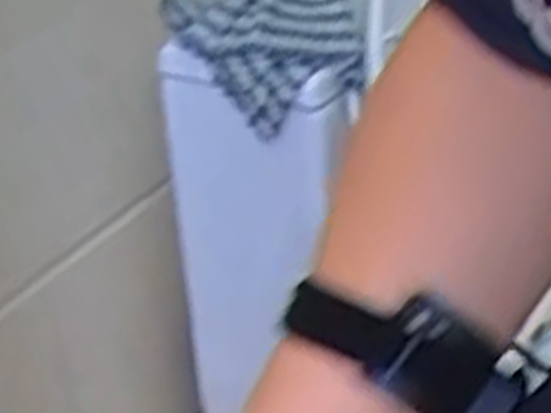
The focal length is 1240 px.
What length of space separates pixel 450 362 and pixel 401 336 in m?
0.020

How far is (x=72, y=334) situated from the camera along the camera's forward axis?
3.699 feet

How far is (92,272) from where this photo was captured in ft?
3.589

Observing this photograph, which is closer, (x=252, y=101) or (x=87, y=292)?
(x=252, y=101)

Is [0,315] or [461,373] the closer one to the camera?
[461,373]

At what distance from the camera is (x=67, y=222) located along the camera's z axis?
1.034 meters

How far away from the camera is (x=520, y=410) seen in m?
0.403

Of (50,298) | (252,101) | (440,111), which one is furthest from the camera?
(50,298)

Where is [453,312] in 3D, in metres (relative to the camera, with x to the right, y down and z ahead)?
(0.059, 0.035, 0.406)

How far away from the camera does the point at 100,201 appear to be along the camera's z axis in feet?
3.494

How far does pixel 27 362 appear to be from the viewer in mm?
1091

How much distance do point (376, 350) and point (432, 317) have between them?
0.021m

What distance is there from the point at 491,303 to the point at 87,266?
2.335 ft

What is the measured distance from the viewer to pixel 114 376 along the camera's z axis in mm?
1227

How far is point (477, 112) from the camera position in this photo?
1.287 feet

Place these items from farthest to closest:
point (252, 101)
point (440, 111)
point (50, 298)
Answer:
point (50, 298) → point (252, 101) → point (440, 111)

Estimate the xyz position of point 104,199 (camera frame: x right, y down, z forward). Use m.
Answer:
(-0.147, -0.006, 1.076)

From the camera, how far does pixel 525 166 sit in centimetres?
40.3

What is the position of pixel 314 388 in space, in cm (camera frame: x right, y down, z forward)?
(1.2, 5.8, 39.4)

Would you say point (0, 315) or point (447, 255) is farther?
point (0, 315)

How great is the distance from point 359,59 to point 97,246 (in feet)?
0.986

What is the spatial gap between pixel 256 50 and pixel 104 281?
314mm

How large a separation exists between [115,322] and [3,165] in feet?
0.936
